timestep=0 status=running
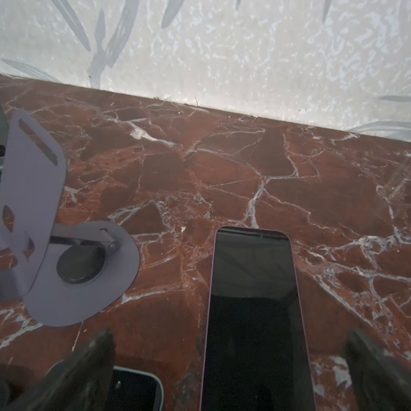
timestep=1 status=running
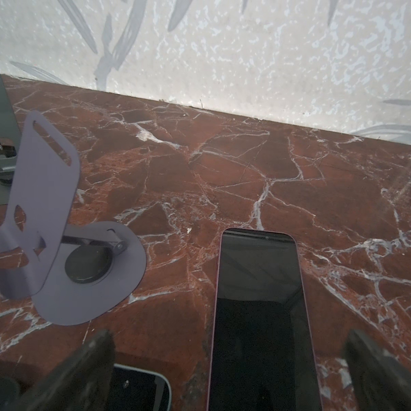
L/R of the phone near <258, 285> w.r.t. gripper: right
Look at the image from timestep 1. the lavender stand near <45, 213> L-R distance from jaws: left: 0.10 m
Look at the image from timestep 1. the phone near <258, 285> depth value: 0.19 m
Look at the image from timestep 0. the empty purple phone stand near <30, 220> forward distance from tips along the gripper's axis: 0.05 m
